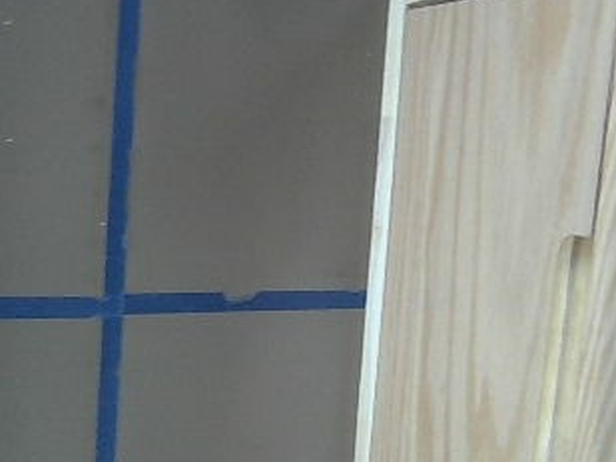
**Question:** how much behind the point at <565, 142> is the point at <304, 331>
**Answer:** 12.5 cm

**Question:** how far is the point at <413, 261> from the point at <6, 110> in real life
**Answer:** 19.3 cm

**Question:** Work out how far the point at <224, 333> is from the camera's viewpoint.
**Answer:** 44.9 cm

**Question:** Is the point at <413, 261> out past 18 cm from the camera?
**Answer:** yes

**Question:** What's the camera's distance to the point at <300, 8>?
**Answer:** 44.2 cm

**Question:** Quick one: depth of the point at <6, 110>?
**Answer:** 39.5 cm

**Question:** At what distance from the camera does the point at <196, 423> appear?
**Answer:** 45.0 cm

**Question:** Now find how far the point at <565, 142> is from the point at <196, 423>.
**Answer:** 22.2 cm

